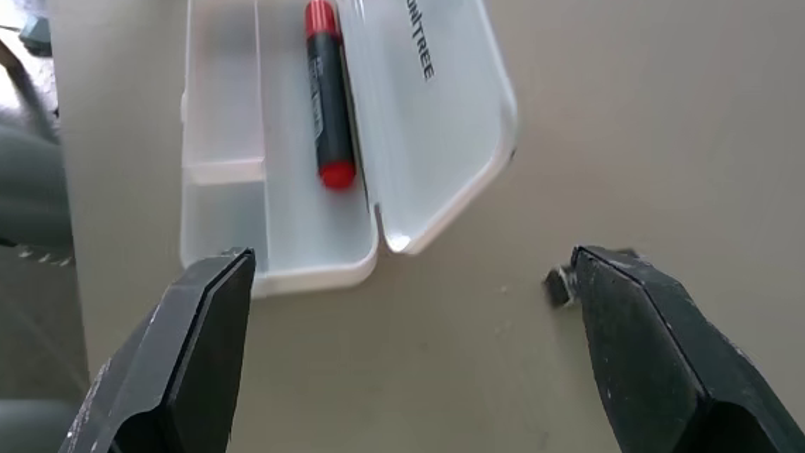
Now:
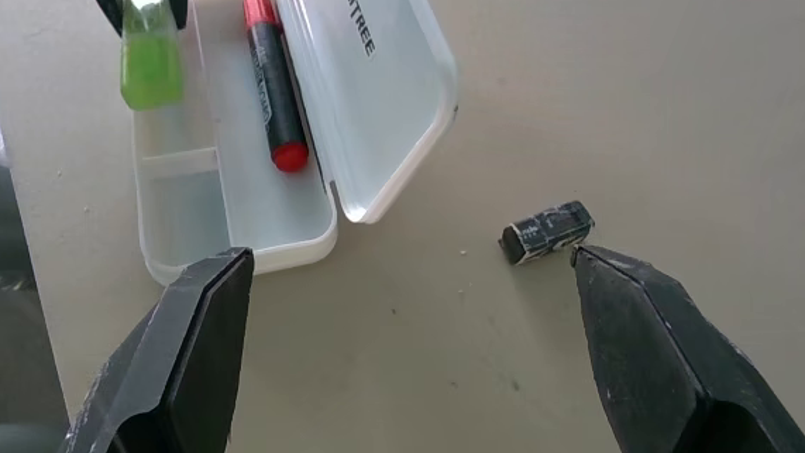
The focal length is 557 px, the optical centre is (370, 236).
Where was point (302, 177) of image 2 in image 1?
[347, 197]
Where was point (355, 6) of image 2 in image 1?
[418, 27]
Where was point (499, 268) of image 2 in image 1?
[540, 311]
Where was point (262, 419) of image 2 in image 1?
[282, 444]
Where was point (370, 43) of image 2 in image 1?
[429, 67]
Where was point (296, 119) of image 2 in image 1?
[347, 136]
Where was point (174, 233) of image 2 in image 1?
[214, 242]
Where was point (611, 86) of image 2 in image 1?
[680, 127]
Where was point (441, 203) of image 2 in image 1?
[487, 237]
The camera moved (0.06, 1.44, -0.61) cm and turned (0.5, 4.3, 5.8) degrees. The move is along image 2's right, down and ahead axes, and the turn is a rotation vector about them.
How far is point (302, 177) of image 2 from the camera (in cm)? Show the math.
Same point in image 1: (347, 197)
Lens distortion: small
With the camera's turn undone = (347, 197) rotated by (-0.5, -4.3, -5.8) degrees = (301, 206)
Disparity in y = 206 - 177 = 29 px
Pixels from centre = 206 - 236 = -30 px
Depth = (focal length × move down - pixels from centre × move ahead) / disparity = (557 × 1.44 - (-30) × (-0.61)) / 29 = (802.08 - 18.3) / 29 = 783.78 / 29 = 27.0 cm
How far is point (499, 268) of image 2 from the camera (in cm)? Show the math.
Same point in image 1: (540, 311)
Lens distortion: small
With the camera's turn undone = (540, 311) rotated by (-0.5, -4.3, -5.8) degrees = (502, 299)
Disparity in y = 299 - 268 = 31 px
Pixels from centre = 299 - 236 = 63 px
Depth = (focal length × move down - pixels from centre × move ahead) / disparity = (557 × 1.44 - 63 × (-0.61)) / 31 = (802.08 - (-38.43)) / 31 = 840.51 / 31 = 27.1 cm
